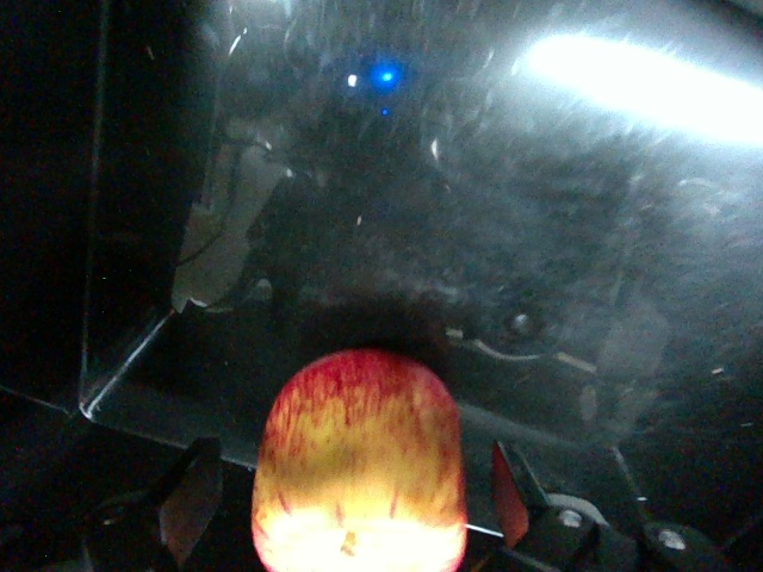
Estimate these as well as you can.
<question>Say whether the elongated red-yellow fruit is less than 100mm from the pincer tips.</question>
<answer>yes</answer>
